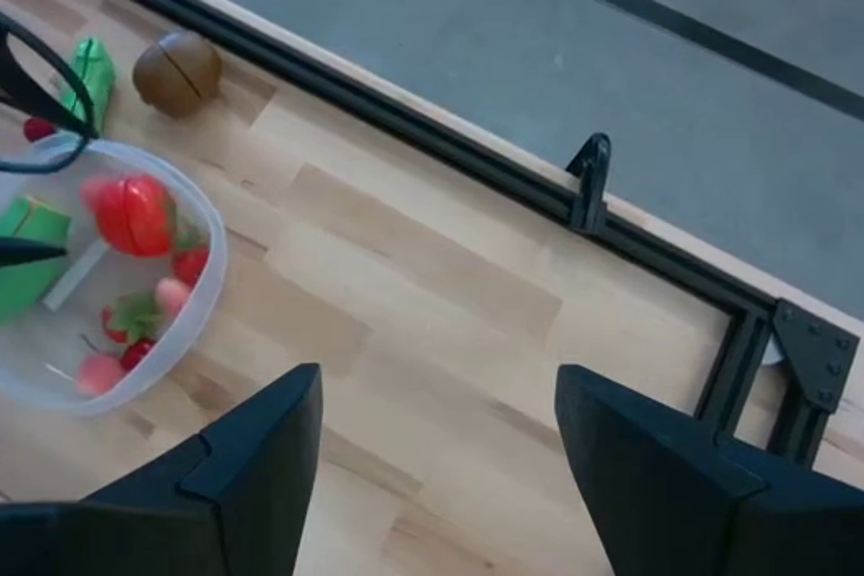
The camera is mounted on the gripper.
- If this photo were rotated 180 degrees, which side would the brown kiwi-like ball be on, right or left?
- right
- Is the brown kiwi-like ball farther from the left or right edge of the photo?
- right
